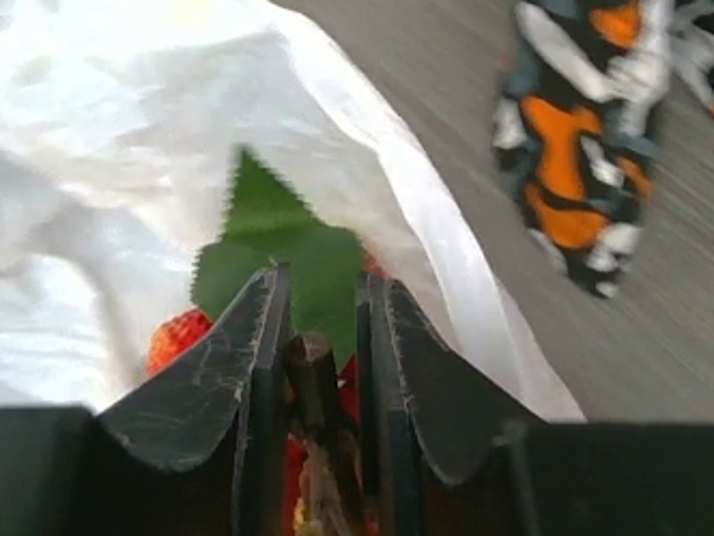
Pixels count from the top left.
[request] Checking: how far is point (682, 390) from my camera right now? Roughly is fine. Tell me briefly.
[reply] From the viewpoint of this photo, point (682, 390) is 35 cm away.
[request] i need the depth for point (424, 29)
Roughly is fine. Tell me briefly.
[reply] The depth of point (424, 29) is 42 cm.
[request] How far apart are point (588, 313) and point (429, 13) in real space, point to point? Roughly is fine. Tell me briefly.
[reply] Straight-line distance, point (588, 313) to point (429, 13): 17 cm.
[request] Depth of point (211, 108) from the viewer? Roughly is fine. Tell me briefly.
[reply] From where the picture was taken, point (211, 108) is about 19 cm away.
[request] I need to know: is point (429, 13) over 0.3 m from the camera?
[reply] Yes
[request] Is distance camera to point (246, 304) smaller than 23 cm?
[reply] Yes
